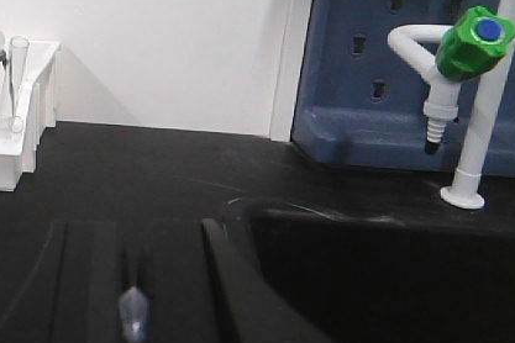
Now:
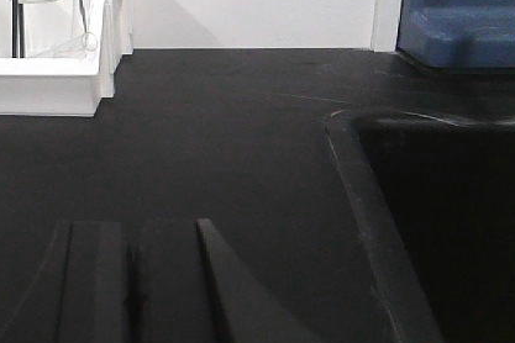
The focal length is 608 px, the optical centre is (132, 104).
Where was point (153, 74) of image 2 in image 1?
[73, 150]
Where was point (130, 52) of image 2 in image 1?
[53, 125]
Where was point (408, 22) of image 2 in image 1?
[300, 119]
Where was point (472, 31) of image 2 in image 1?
[351, 133]
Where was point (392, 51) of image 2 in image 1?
[286, 141]
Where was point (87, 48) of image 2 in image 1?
[12, 130]
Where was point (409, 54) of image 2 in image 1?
[300, 147]
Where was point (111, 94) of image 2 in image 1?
[32, 169]
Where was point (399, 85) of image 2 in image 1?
[289, 176]
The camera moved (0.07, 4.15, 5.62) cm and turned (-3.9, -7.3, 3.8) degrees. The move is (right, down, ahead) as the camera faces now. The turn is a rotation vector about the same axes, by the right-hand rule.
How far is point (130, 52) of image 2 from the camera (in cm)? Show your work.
In image 1: (53, 125)
Lens distortion: small
With the camera's turn undone = (53, 125) rotated by (3.9, 7.3, -3.8) degrees = (131, 86)
Disparity in y = 86 - 52 = 34 px
Pixels from centre = 86 - 104 = -18 px
Depth = (focal length × move down - pixels from centre × move ahead) / disparity = (608 × 4.15 - (-18) × 5.62) / 34 = (2523.2 - (-101.16)) / 34 = 2624.36 / 34 = 77.2 cm
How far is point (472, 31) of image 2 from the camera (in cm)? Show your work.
In image 1: (351, 133)
Lens distortion: small
With the camera's turn undone = (351, 133) rotated by (3.9, 7.3, -3.8) degrees = (443, 74)
Disparity in y = 74 - 31 = 43 px
Pixels from centre = 74 - 104 = -30 px
Depth = (focal length × move down - pixels from centre × move ahead) / disparity = (608 × 4.15 - (-30) × 5.62) / 43 = (2523.2 - (-168.6)) / 43 = 2691.8 / 43 = 62.6 cm
